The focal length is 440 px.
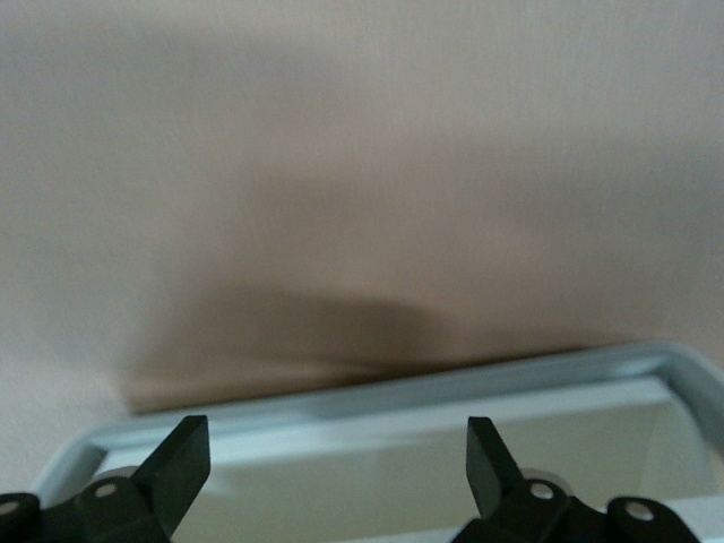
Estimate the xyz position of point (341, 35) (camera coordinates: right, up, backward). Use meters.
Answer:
(-0.008, 0.076, -0.137)

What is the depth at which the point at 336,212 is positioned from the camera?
6.52 inches

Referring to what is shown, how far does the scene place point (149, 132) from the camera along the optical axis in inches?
5.97

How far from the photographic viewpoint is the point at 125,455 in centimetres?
19.7

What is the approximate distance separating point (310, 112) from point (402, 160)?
3.6cm

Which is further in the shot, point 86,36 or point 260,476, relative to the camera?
point 260,476

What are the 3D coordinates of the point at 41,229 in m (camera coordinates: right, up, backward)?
(-0.126, 0.018, -0.169)

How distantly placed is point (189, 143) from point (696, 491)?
0.23m

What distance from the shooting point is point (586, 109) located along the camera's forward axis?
14.7 cm

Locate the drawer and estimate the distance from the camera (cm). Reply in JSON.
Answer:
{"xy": [397, 390], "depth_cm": 19.5}

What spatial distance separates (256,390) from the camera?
0.21 meters

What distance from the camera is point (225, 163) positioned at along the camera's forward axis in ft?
0.51

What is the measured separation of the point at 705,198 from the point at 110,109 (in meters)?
0.22

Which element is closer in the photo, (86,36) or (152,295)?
(86,36)

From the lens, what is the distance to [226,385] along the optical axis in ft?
0.68

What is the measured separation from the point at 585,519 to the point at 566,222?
0.343ft

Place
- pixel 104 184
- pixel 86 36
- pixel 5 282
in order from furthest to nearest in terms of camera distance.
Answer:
1. pixel 5 282
2. pixel 104 184
3. pixel 86 36

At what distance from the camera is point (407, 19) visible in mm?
135
